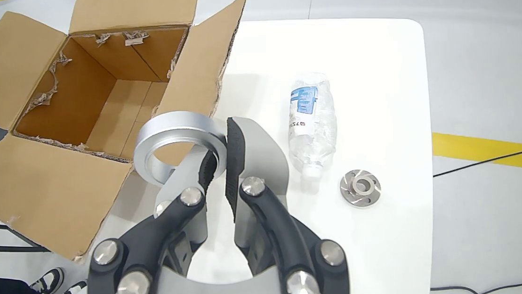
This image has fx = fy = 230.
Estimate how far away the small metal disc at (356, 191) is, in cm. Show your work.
True span ≈ 5.8 cm
Opposite edges: (347, 201), (373, 175)
Span in pixels = √((373 - 347)² + (201 - 175)²) = 37 px
Distance from the camera = focal length · true span / span in pixels = 230 · 5.8 / 37 = 36.1 cm
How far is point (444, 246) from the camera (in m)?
0.696
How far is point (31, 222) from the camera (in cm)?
27.5
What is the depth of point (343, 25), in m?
0.481
